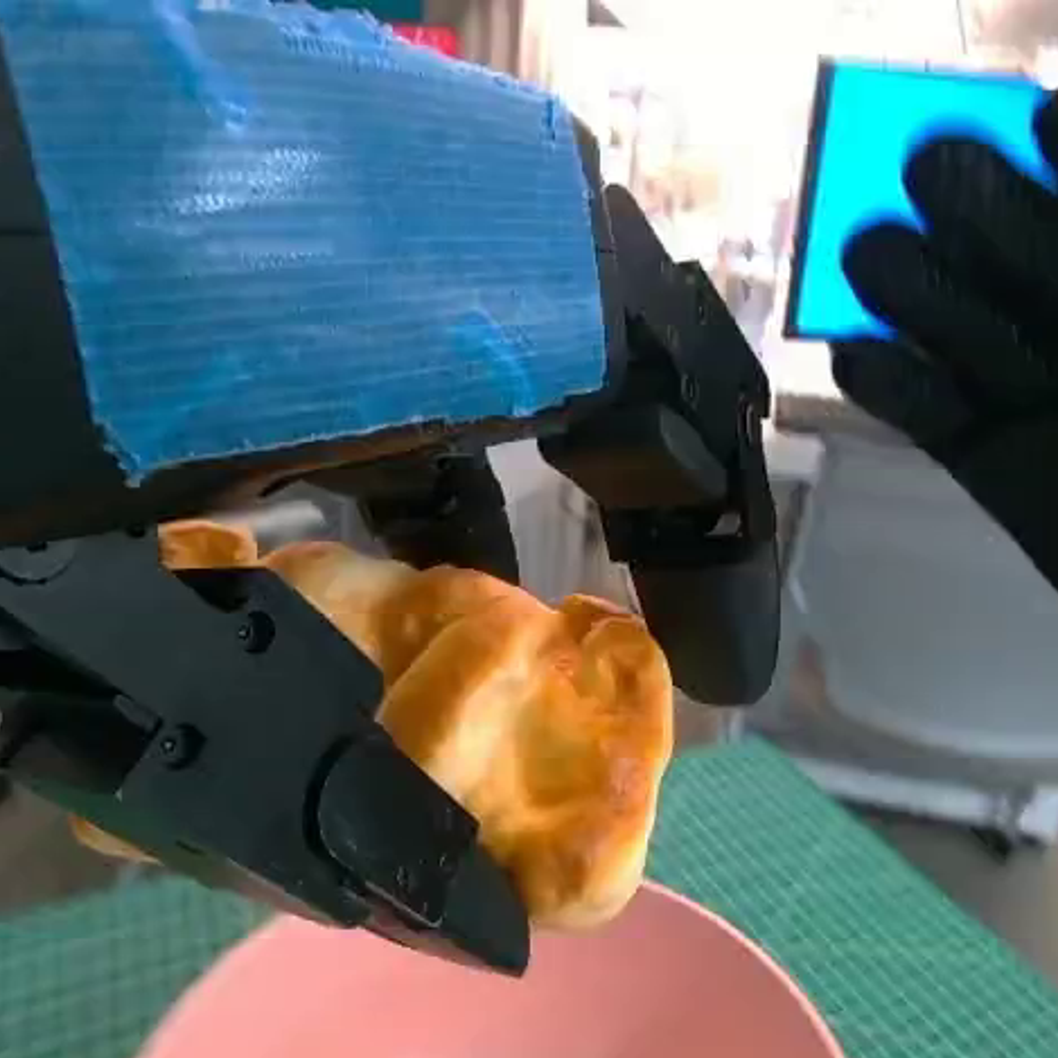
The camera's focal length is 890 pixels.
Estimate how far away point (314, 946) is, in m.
0.275
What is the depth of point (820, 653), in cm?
107.1
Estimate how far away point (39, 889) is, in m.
1.172
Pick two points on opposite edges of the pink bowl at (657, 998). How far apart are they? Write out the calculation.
Actual span ≈ 17.2 cm
Opposite edges: (195, 983), (792, 983)
Span in the image = 792 − 195 = 597 px
